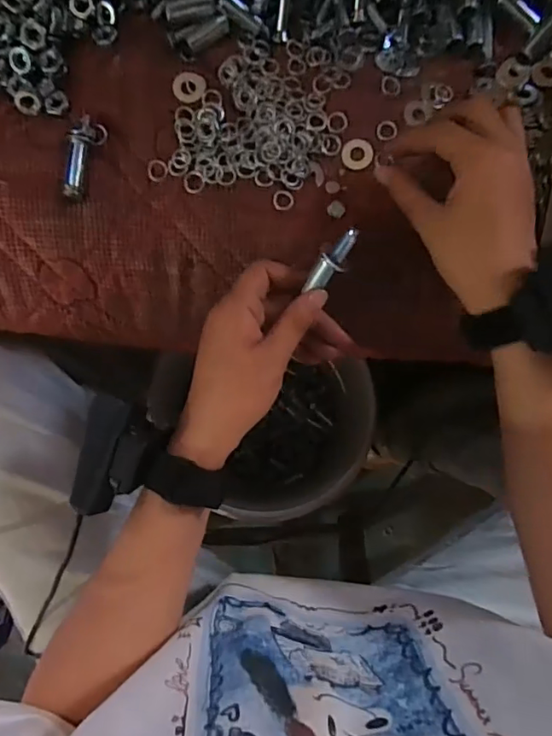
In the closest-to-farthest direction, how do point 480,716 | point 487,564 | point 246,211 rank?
point 480,716 → point 246,211 → point 487,564

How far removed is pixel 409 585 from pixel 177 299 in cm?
31.6

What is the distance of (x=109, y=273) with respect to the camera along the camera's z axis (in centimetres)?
38.4

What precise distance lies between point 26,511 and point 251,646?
7.67 inches

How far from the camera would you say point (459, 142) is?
0.318m

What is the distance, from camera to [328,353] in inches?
13.92

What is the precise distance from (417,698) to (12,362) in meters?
0.365

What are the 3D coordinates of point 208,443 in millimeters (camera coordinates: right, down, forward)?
(-39, 44, 304)

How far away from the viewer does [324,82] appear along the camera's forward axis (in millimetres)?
392

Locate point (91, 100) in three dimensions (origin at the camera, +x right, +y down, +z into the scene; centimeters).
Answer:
(-12.8, -18.4, 37.9)

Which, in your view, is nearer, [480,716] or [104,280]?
[480,716]

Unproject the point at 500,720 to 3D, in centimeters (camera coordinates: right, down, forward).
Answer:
(11.0, 17.3, 25.8)

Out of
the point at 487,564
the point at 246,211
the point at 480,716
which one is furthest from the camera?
the point at 487,564

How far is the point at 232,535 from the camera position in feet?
2.518

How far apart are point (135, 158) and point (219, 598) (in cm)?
30.6

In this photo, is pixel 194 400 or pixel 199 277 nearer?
pixel 194 400

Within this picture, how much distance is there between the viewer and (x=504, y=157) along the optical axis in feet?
0.989

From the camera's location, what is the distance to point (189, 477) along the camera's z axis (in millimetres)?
302

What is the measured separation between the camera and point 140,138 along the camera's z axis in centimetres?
37.8

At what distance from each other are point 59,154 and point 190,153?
90 millimetres

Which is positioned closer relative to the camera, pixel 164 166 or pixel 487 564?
pixel 164 166

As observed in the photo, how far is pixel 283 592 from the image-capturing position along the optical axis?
0.396m

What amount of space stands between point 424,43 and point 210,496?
354mm
